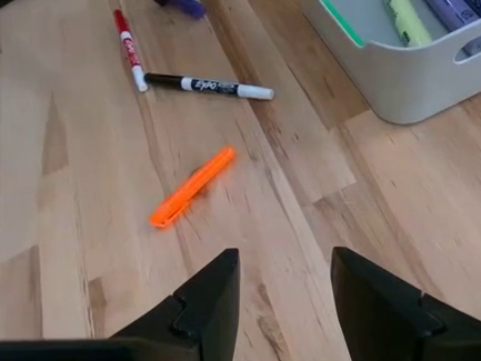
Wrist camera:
When the gripper slides sideways to push the orange marker at <171, 209>, which side of the gripper leads, right or left, from the camera's view?
Answer:
left
Horizontally in the camera view, the space between the red-and-white marker at <123, 29> and the yellow marker at <416, 34> lies on which side of the red-and-white marker at <123, 29>, left or right?
Answer:
right
If you scatter-plot the objects' pixel coordinates on matplotlib's default y-up axes without inverting them, which of the orange marker at <171, 209> or the yellow marker at <416, 34> is plotted higher?
Answer:
the orange marker
If a gripper meant to grasp the rightmost of the red-and-white marker at <123, 29> or the yellow marker at <416, 34> in the image slipped onto the other one, which did it end up grasping?
Answer:
the red-and-white marker
In the camera's view, would moving the gripper a little to the right bring it sideways nearer to the orange marker at <171, 209>?
Answer:
no
